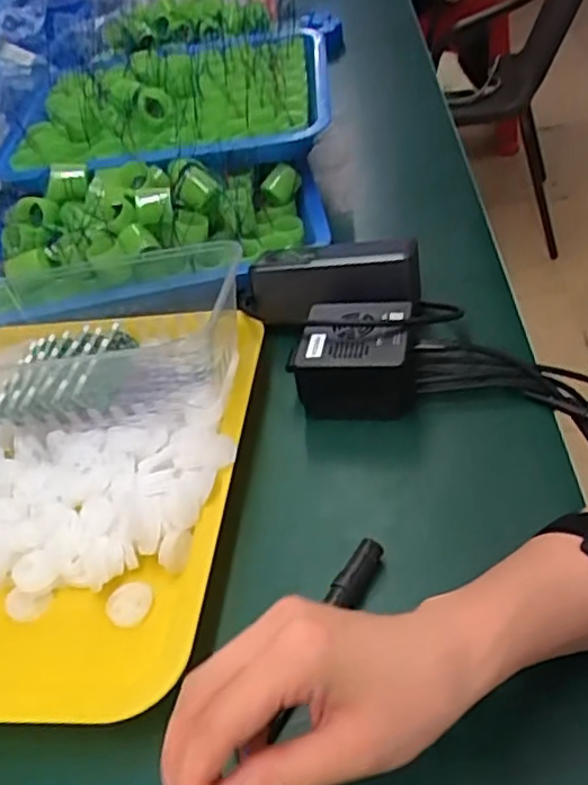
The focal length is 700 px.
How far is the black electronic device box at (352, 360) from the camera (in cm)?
50.4
